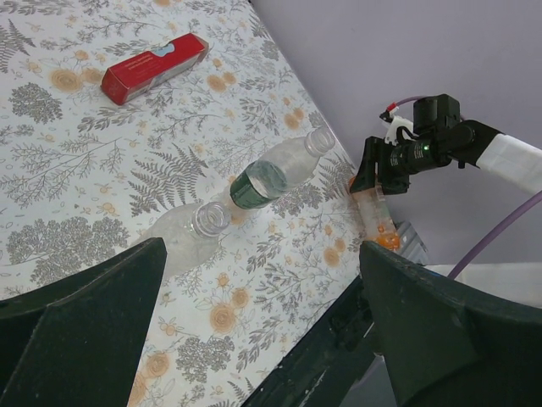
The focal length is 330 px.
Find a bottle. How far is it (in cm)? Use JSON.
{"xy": [284, 165], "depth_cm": 42.2}
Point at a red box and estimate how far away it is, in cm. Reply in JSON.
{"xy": [138, 74], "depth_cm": 49.3}
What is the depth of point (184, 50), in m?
0.559
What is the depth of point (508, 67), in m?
0.583
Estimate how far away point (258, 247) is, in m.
0.557
